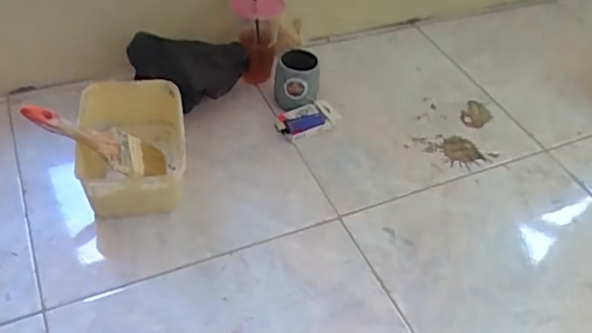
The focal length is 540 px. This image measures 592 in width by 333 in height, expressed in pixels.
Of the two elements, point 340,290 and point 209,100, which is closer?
point 340,290

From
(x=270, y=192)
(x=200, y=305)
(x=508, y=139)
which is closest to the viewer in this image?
(x=200, y=305)

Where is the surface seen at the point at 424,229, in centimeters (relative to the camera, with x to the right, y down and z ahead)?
(18.4, 9.1, 77.6)

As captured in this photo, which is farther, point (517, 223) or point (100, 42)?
point (100, 42)

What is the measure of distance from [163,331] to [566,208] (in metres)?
0.606

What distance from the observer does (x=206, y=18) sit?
889 mm

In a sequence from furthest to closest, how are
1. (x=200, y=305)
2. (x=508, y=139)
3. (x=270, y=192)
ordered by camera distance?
(x=508, y=139), (x=270, y=192), (x=200, y=305)

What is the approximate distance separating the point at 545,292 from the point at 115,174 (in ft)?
1.952

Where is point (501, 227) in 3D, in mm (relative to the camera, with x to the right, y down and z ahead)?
(299, 89, 790)

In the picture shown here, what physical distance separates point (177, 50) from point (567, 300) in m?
0.657

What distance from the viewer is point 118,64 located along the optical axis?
0.878 m

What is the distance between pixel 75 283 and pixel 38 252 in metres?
0.070

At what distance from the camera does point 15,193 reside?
2.492 ft

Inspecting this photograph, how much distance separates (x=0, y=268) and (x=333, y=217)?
0.436 meters

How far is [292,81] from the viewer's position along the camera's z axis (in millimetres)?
878

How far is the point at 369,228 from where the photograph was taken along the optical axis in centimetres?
77.4

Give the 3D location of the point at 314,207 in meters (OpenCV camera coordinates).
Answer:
(0.026, 0.059, 0.777)

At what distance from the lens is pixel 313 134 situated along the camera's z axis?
882 mm

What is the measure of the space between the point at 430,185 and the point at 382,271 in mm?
189

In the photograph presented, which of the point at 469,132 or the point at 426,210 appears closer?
the point at 426,210

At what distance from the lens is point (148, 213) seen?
2.380ft

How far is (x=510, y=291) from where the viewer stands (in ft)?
2.302

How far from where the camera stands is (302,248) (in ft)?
2.424
